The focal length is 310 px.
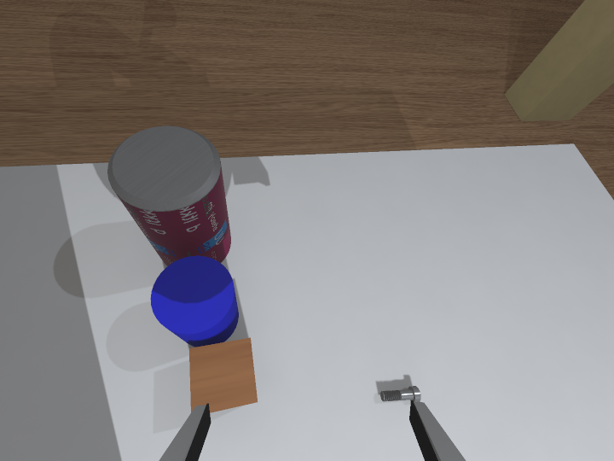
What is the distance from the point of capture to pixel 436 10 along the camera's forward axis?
2.31 metres

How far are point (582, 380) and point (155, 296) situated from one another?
15.24 inches

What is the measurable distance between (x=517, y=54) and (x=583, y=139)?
0.80 meters

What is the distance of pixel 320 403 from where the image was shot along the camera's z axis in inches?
9.94

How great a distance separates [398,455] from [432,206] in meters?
0.25

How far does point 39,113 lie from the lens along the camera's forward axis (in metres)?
1.35

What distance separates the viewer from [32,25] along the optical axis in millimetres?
1591

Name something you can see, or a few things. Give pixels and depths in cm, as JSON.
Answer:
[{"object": "cylinder", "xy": [196, 300], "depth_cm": 19.9}, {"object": "block", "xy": [223, 375], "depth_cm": 20.4}, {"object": "bolt", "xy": [402, 394], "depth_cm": 25.6}, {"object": "can", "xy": [173, 191], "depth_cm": 18.2}]

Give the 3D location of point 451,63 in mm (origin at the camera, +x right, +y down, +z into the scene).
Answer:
(948, -1093, 2030)

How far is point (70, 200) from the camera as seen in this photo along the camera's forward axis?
0.975 ft

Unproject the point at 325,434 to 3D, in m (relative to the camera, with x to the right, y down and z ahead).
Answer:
(0.014, 0.160, 0.243)

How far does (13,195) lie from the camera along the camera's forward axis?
290 millimetres

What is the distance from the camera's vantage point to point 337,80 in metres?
1.77

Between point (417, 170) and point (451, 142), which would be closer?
point (417, 170)

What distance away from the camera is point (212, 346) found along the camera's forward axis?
0.21 metres

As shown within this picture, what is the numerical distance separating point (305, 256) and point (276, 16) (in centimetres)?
216.0

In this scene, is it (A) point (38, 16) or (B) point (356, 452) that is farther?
(A) point (38, 16)

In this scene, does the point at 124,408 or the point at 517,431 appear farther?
the point at 517,431
